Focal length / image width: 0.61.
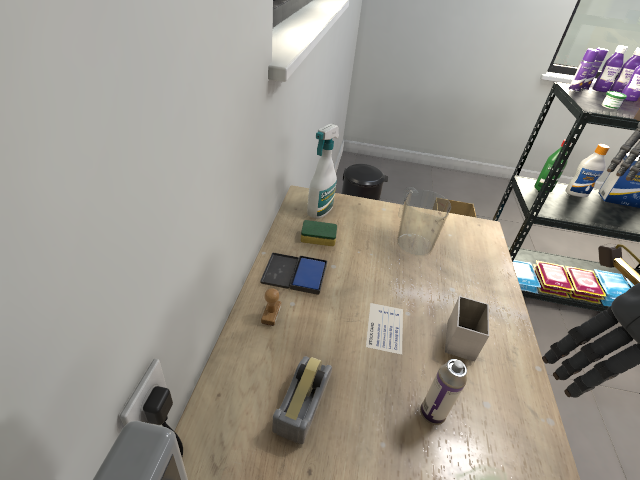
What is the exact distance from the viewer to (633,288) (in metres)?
0.45

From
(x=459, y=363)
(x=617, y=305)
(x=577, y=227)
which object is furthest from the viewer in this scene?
(x=577, y=227)

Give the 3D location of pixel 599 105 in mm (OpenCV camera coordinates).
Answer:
(1133, -545, 1608)

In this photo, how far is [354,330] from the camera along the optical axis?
2.824 ft

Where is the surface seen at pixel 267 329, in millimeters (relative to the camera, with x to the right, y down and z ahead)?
(-111, 190, 841)

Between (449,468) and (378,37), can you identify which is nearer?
(449,468)

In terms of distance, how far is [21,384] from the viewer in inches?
12.48

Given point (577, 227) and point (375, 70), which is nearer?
point (577, 227)

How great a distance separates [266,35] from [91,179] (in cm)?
55.5

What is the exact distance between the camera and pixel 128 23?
14.36 inches

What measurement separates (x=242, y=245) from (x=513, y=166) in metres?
3.03

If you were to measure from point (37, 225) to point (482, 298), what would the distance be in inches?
36.38

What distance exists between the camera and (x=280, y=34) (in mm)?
1053

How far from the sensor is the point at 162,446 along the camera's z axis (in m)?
0.25

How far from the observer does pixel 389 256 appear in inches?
42.02

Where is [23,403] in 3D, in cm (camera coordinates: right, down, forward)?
(-24.1, 13.3, 32.3)

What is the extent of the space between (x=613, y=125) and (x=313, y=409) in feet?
5.29

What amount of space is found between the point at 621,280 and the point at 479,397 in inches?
75.16

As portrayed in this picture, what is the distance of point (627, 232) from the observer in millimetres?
1799

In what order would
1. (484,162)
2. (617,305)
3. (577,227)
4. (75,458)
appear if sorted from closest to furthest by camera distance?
(75,458), (617,305), (577,227), (484,162)

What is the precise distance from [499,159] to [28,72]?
346.3 cm

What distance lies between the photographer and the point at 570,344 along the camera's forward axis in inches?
19.46

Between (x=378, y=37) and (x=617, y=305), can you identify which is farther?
(x=378, y=37)
